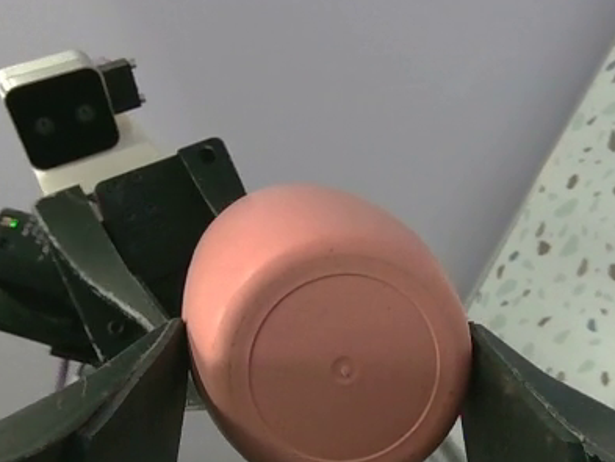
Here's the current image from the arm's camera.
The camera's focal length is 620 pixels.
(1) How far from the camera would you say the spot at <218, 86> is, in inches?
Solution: 27.4
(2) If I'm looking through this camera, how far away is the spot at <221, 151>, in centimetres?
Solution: 28.3
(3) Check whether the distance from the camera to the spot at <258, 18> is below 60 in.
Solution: Yes.
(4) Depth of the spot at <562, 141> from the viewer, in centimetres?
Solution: 73.7
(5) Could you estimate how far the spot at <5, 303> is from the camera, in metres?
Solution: 0.327
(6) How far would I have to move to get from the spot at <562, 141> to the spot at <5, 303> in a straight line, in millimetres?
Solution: 639
